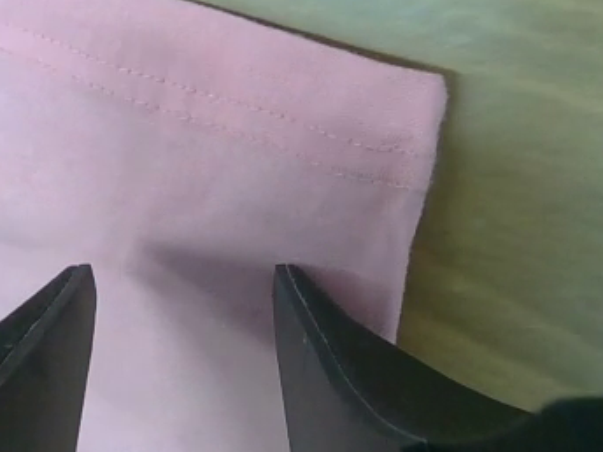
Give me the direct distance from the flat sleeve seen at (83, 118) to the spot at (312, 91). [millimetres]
56
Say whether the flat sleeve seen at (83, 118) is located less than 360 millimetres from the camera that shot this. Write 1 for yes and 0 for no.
1
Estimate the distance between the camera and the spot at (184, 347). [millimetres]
168
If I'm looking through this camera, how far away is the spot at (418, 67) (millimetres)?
130
